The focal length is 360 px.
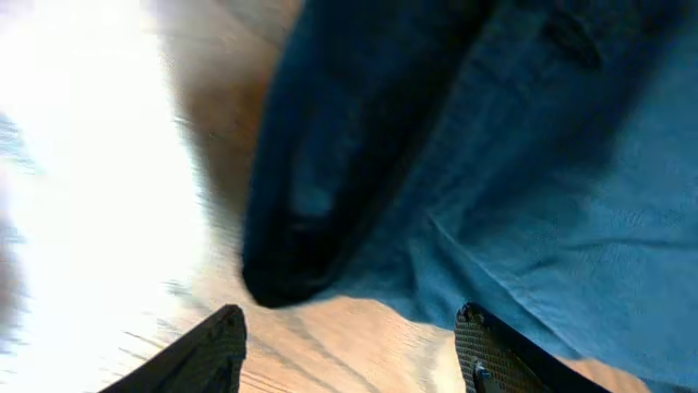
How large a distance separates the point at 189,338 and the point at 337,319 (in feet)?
0.231

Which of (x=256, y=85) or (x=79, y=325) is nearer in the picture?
(x=256, y=85)

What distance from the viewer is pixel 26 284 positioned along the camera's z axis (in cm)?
9.5

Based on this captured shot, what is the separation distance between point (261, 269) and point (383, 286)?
0.043 m

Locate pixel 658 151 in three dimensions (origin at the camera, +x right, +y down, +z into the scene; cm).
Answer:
(10.0, -1.5, 11.5)

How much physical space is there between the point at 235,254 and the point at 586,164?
0.381 ft

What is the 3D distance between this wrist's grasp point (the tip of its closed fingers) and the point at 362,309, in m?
0.041

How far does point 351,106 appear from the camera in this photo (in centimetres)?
9.0

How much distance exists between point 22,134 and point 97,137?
1.4 centimetres

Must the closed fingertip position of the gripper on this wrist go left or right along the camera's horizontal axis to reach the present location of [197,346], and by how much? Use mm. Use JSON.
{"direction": "left", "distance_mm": 29}

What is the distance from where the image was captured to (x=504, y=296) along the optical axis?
14.3cm

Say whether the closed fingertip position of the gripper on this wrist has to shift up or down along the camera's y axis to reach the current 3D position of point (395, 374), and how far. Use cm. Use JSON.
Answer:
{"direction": "down", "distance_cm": 5.0}

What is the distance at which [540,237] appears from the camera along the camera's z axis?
0.427 feet

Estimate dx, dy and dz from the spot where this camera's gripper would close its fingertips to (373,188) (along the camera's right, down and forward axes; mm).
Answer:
(7, -36, 8)

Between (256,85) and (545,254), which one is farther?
(545,254)

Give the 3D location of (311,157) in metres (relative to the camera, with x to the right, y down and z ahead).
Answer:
(-0.011, -0.011, 0.095)

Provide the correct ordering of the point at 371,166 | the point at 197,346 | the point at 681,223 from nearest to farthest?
the point at 197,346
the point at 371,166
the point at 681,223

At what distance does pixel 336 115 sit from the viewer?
0.297 feet

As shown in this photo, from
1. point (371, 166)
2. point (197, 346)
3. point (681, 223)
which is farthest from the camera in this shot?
point (681, 223)

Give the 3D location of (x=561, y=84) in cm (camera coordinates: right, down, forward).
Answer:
(6.0, -3.2, 10.0)

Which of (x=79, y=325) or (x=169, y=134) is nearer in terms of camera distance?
(x=169, y=134)

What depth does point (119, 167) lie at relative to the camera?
0.085 metres

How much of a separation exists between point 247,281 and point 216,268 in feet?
0.035

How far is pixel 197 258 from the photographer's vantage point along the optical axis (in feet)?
0.341

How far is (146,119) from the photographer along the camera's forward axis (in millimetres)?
81

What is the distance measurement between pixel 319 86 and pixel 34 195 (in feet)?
0.238

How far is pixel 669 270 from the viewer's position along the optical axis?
0.489 feet
